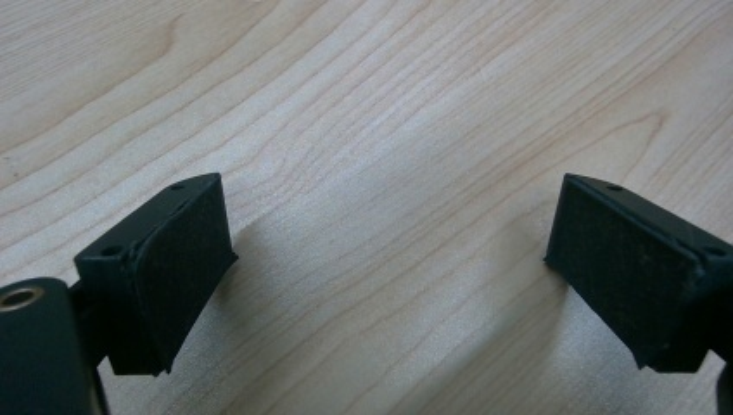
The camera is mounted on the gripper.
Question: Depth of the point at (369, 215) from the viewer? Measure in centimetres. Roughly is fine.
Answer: 11 centimeters from the camera.

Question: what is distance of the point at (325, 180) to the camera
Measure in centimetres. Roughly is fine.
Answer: 12 centimeters.

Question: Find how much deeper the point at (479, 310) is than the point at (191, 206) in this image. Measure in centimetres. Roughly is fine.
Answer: It's 3 centimeters deeper.

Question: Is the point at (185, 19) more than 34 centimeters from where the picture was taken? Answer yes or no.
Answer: no

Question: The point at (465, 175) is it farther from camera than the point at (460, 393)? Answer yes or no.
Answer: yes

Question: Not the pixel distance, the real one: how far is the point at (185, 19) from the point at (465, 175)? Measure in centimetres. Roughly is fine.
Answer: Best guess: 12 centimeters.

